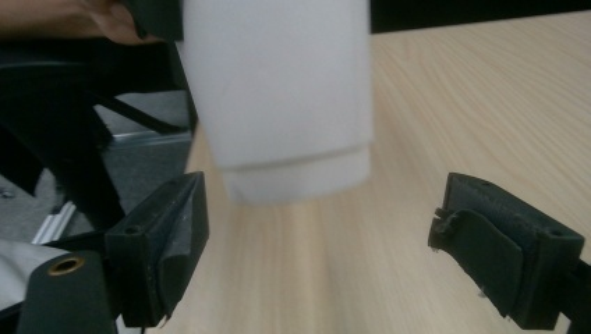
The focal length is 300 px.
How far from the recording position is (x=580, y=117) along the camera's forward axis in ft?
0.830

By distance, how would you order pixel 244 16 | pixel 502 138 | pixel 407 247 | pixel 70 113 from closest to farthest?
pixel 244 16 → pixel 407 247 → pixel 502 138 → pixel 70 113

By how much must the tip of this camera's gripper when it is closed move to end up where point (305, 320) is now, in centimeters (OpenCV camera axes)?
(-0.3, 7.6, 4.9)

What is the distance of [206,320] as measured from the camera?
0.539ft

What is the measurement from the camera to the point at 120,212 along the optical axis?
451 mm

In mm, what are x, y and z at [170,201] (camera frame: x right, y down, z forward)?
(-31, 9, 76)

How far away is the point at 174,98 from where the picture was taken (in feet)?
4.510

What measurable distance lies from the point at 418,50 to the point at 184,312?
0.364 meters

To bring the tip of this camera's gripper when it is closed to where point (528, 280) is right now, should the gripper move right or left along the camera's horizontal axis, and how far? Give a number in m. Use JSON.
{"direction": "right", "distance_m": 0.041}

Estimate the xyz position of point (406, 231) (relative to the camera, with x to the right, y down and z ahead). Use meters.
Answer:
(0.071, 0.042, 0.194)

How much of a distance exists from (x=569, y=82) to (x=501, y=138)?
4.77 inches

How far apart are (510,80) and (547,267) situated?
1.026 feet

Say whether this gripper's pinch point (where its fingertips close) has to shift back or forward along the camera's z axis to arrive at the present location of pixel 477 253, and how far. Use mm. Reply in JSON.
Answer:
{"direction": "back", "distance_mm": 36}

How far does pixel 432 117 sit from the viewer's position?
0.889ft

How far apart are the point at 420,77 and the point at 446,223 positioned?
277 millimetres

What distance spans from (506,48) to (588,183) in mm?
212

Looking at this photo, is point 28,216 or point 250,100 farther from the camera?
point 28,216

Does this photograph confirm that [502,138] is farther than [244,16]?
Yes

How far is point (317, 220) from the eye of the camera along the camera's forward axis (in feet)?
0.667

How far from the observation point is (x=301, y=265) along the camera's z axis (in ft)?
0.600

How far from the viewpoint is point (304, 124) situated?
110mm

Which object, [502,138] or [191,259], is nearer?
[191,259]

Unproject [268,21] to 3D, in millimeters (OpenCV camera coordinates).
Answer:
(-8, -46, 96)

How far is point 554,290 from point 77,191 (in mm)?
484

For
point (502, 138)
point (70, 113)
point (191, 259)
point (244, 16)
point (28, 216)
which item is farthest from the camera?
point (28, 216)

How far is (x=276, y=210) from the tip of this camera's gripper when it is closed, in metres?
0.104

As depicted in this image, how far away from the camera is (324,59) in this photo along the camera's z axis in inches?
4.05
